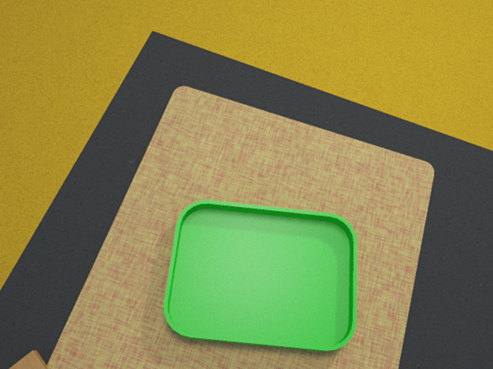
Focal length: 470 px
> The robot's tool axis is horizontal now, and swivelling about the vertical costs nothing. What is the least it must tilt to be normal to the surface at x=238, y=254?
90 degrees.
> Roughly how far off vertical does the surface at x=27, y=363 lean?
90 degrees.
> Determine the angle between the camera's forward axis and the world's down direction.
22 degrees.
